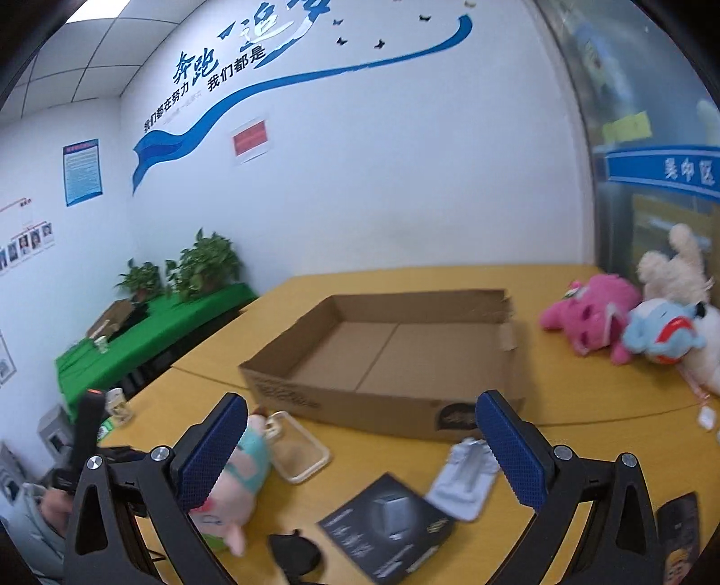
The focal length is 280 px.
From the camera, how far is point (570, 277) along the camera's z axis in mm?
704

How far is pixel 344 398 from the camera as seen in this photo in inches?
14.12

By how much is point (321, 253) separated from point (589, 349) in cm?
110.5

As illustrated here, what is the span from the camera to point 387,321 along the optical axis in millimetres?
685

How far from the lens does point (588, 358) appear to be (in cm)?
37.3

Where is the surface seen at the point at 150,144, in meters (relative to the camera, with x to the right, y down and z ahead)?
(-1.621, -1.305, 1.390)

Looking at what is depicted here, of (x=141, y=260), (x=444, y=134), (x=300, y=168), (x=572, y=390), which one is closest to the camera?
(x=572, y=390)

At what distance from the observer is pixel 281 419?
1.373ft

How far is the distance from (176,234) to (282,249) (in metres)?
0.995

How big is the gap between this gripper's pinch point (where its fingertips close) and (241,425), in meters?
0.058

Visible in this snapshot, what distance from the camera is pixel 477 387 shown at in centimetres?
39.1

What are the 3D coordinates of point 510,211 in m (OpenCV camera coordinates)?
(0.554, -0.371, 0.865)

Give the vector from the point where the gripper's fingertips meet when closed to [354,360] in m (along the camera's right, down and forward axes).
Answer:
(-0.011, 0.060, 0.422)

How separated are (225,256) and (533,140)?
150.2 centimetres

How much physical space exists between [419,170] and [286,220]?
2.145ft

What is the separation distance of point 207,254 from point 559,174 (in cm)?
166.5

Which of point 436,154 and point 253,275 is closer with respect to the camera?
point 436,154

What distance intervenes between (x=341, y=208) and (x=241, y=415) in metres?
1.120

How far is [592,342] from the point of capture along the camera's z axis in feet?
1.236

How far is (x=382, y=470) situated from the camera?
11.86 inches

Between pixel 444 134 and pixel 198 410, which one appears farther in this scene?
pixel 444 134

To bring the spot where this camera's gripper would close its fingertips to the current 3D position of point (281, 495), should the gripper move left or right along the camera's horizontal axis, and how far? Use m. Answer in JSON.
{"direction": "left", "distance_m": 0.099}

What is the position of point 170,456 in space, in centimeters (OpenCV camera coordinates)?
(-5.7, 4.4, 6.1)

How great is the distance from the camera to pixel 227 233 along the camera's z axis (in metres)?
1.415

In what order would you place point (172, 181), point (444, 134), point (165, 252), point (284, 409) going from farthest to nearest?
1. point (165, 252)
2. point (172, 181)
3. point (444, 134)
4. point (284, 409)

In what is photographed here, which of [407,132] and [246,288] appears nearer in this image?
[407,132]

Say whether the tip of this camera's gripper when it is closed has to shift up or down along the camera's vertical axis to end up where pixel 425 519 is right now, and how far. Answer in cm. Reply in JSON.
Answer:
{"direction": "down", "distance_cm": 14.8}
